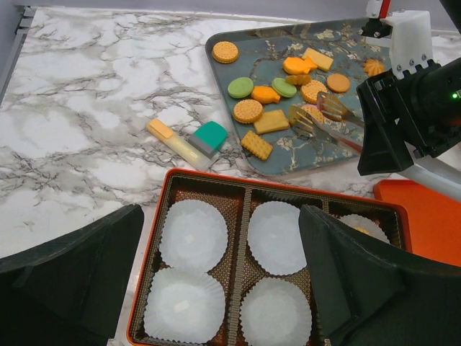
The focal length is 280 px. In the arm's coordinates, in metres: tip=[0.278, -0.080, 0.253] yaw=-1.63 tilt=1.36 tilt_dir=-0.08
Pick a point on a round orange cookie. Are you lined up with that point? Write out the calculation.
Round orange cookie: pixel (248, 109)
Spot straight below the gripper: (207, 274)
Error right in the picture ~ 0.055 m
Error up in the picture ~ 0.254 m
Picture right, in the arm's axes = (cos(yaw), sin(yaw)) = (cos(-1.63), sin(-1.63)) = (-0.059, -0.998)
Picture up, in the arm's axes = (-sin(yaw), cos(yaw)) = (0.998, -0.059)
Move = error right * picture right + error up * picture up = 0.055 * (-0.059, -0.998) + 0.254 * (0.998, -0.059) = (0.250, -0.070) m
New position = tip + move = (0.278, -0.080) + (0.250, -0.070) = (0.528, -0.150) m
Distance to move = sqrt(0.250**2 + (-0.070)**2) = 0.260 m
Lined up (within 0.02 m)? 0.260 >= 0.02, so no
